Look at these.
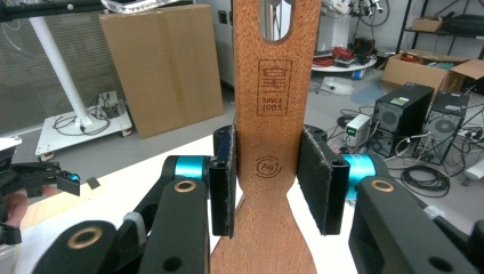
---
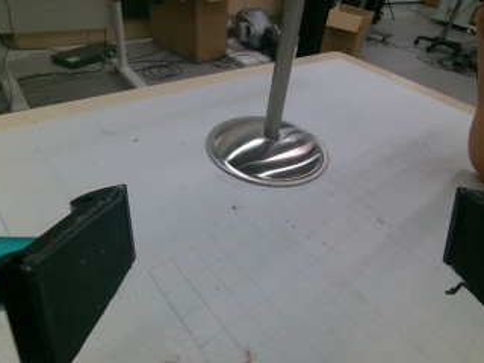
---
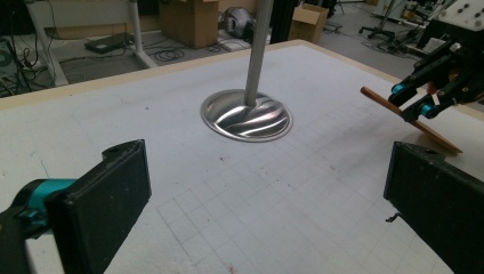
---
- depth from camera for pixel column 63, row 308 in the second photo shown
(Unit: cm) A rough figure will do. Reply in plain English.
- That's 6 centimetres.
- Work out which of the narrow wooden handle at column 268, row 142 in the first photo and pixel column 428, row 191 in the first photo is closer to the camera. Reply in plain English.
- the narrow wooden handle at column 268, row 142 in the first photo
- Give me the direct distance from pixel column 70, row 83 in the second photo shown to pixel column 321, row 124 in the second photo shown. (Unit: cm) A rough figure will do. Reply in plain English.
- Approximately 185 centimetres.
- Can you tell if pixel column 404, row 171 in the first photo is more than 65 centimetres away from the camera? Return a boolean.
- true
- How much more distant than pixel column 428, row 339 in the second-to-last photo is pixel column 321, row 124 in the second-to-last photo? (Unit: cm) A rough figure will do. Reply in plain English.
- Close to 24 centimetres.
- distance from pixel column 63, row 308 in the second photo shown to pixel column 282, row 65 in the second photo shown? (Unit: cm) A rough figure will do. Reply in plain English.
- Roughly 32 centimetres.
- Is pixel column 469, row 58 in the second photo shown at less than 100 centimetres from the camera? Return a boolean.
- false
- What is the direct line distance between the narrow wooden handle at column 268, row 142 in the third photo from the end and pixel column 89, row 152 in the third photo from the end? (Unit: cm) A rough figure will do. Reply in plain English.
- Straight line: 216 centimetres.
